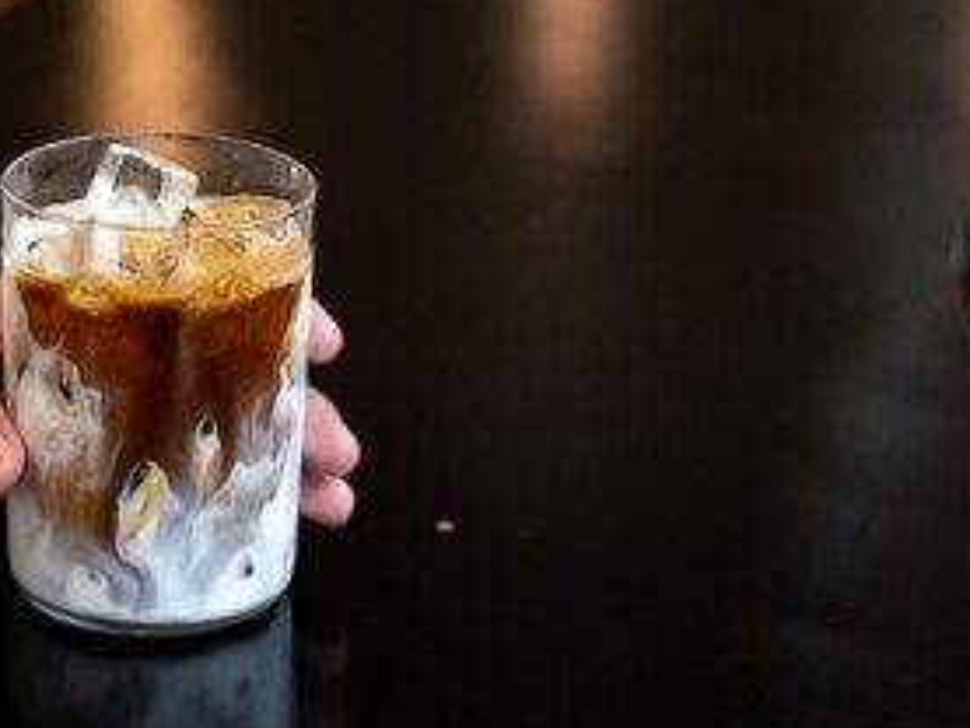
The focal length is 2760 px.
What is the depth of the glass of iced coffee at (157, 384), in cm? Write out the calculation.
Opposite edges: (157, 132), (157, 635)
True size ≈ 17.5 cm
Apparent size = 635 − 132 = 503 px
Depth = focal length × true size ÷ apparent size = 2760 × 17.5 ÷ 503 = 96.0 cm
